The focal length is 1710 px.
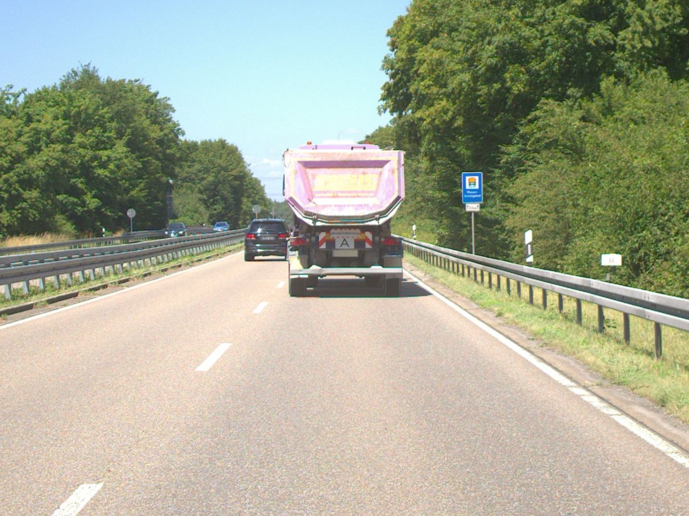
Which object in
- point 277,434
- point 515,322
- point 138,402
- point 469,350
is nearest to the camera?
point 277,434

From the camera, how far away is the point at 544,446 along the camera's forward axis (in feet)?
38.2

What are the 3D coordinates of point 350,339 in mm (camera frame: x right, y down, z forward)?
(85, 1063, 22414)

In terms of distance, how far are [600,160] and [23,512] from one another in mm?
32423

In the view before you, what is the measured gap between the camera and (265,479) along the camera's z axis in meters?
10.2

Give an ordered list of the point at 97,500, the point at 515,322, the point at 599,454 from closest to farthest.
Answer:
the point at 97,500 → the point at 599,454 → the point at 515,322

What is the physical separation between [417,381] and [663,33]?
3202 centimetres

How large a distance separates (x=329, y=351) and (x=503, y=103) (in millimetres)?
34701

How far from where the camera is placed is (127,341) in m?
22.2

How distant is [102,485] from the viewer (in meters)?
9.97

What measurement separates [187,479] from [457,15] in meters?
49.2

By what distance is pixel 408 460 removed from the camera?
10936mm

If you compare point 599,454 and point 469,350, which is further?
point 469,350

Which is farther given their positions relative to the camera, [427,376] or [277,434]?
[427,376]

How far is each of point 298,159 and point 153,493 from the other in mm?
25362

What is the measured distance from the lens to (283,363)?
731 inches

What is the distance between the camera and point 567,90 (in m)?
48.9

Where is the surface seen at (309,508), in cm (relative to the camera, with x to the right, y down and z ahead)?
(-19, 133, 916)

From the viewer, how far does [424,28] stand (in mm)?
66012

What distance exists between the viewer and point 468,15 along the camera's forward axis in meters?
58.3

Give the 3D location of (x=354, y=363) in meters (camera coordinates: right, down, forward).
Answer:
(0.11, 1.14, 18.70)

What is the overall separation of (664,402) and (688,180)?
1677 centimetres
